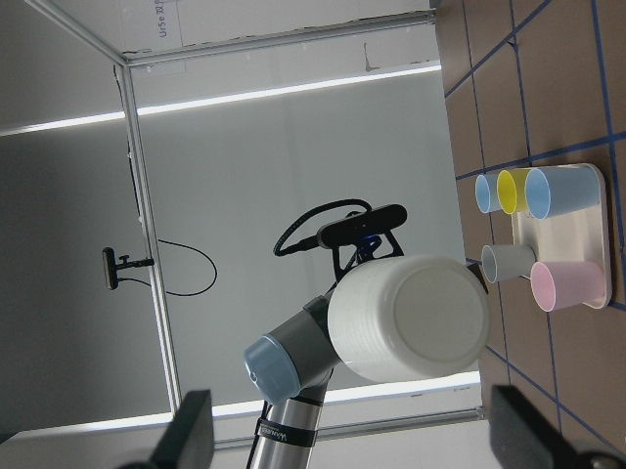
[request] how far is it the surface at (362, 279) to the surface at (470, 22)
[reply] 37 inches
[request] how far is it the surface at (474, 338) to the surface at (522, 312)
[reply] 32 inches
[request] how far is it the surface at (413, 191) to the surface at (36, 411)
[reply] 92 inches
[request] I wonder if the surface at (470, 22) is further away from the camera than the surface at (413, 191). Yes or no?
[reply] No
